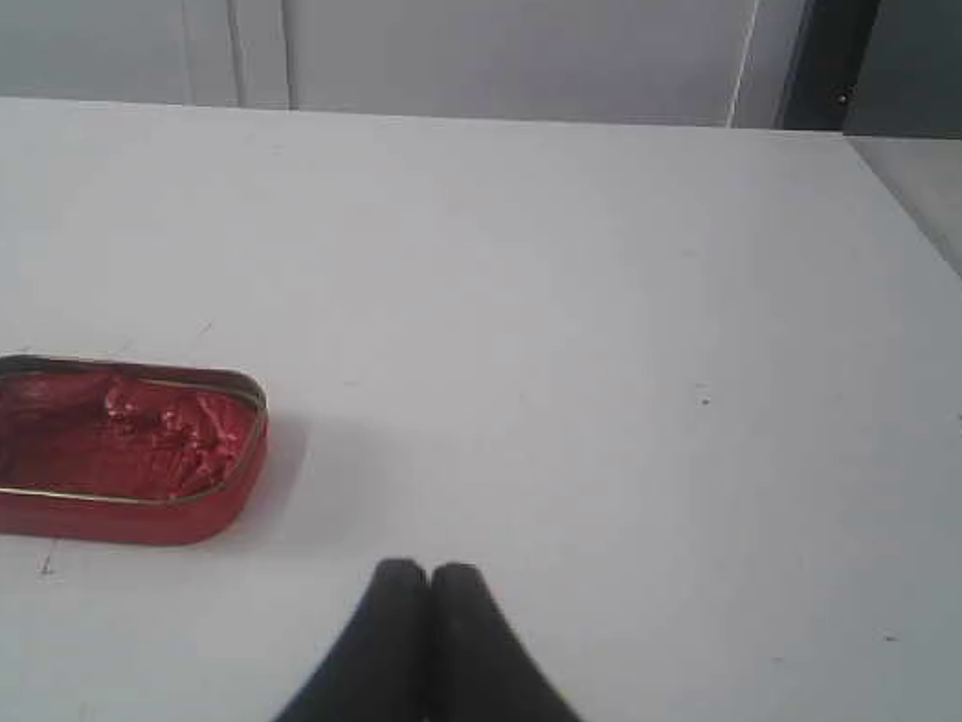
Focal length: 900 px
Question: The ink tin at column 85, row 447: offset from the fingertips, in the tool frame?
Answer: left by 5.2 in, then down by 3.0 in, then forward by 9.0 in

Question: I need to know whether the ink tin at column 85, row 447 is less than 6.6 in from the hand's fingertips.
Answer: no

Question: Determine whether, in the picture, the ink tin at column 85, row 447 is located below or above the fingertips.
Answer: above

